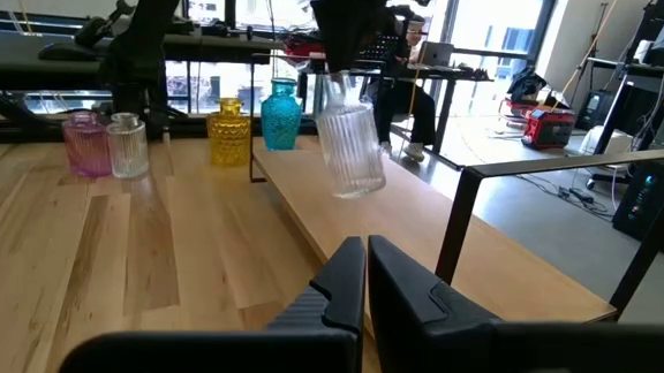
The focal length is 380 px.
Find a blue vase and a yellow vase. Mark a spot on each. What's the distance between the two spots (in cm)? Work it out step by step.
Blue vase: pixel (280, 107), depth ≈ 63.4 cm
Yellow vase: pixel (228, 126), depth ≈ 58.9 cm
Difference across the image ≈ 8.5 cm
Depth difference = 63.4 - 58.9 = 4.5 cm
Straight-line distance = sqrt(difference across the image^2 + depth difference^2) = sqrt(8.5^2 + 4.5^2) = 9.6 cm
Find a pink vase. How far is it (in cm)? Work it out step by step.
Position in the image: (85, 135)
Edge pixels: (82, 112), (90, 176)
Size in pixels = sqrt((90 - 82)^2 + (176 - 112)^2) = 64 px
True size ≈ 8.8 cm
Distance = focal length * true size / size in pixels = 380 * 8.8 / 64 = 52.3 cm
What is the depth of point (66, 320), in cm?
28.8
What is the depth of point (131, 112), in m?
0.627
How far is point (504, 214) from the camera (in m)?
2.525
